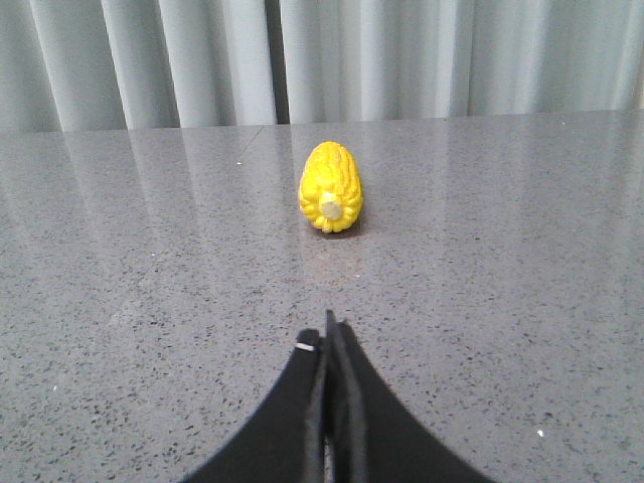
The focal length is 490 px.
How far ahead of the fingertips is the corn, measured along the gripper's pointing direction?
Options: 26 cm | 40 cm
26 cm
